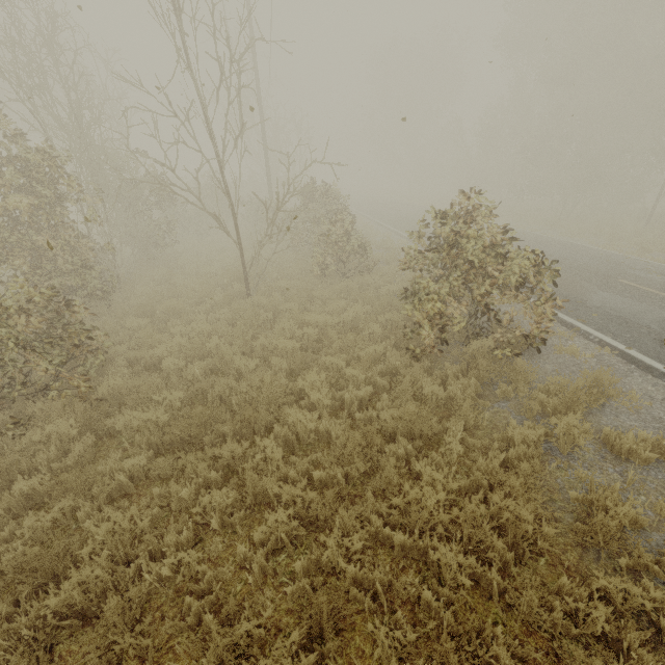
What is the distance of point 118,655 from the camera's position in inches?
122

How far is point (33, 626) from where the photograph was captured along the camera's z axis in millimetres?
3119

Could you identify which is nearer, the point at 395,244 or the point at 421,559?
the point at 421,559

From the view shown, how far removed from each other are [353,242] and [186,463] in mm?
9057

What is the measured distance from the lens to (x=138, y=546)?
12.1 ft

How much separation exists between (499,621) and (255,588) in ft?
8.13

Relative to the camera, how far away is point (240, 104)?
848 centimetres

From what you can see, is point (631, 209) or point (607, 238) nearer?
point (607, 238)

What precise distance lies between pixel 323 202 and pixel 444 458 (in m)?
13.1

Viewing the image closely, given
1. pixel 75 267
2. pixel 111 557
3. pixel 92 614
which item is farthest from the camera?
pixel 75 267

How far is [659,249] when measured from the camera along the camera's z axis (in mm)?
15125

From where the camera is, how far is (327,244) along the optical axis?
12039mm

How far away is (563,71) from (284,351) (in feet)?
92.3

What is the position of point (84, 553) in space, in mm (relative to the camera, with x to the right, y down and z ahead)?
(-2550, 2272, 3422)

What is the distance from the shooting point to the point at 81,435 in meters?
5.34

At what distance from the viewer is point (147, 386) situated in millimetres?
5934

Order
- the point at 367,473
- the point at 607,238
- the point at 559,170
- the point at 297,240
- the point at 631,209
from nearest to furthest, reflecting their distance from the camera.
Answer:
the point at 367,473 < the point at 297,240 < the point at 607,238 < the point at 559,170 < the point at 631,209

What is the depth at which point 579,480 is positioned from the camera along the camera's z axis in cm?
447

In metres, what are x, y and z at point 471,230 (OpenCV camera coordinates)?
(2.54, -1.87, 6.08)

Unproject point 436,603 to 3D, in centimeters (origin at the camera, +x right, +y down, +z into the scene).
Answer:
(101, 262, 322)
